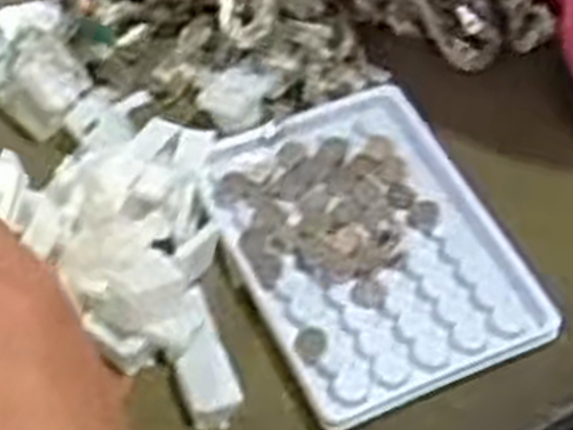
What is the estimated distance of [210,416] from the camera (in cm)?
40.9

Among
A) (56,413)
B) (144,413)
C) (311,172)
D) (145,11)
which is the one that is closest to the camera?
(56,413)

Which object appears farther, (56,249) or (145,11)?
(145,11)

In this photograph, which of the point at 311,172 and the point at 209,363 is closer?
the point at 209,363

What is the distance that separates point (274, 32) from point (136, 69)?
0.197ft

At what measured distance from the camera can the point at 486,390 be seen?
425 mm

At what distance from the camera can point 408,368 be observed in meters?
0.417

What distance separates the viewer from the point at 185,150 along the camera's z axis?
0.468 meters

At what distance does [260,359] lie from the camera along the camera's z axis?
0.430 meters

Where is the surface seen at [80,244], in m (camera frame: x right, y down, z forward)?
(-0.070, 0.010, 0.414)

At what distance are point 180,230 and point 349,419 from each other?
0.100 meters

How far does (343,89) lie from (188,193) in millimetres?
83

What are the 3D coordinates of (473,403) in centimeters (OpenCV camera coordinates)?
(6.6, 6.6, 42.3)

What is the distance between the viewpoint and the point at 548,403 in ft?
1.383

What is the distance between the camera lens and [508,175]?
1.573 feet

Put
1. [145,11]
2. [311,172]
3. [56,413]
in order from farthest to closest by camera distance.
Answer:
[145,11] → [311,172] → [56,413]

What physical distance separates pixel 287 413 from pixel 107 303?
7.2 cm

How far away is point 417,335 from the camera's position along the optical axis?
16.74 inches

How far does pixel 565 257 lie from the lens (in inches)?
18.00

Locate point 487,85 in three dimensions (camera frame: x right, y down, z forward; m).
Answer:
(0.085, -0.054, 0.507)

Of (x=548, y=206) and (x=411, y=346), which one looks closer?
(x=411, y=346)

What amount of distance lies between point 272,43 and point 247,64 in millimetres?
15

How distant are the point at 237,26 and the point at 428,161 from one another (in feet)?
0.319
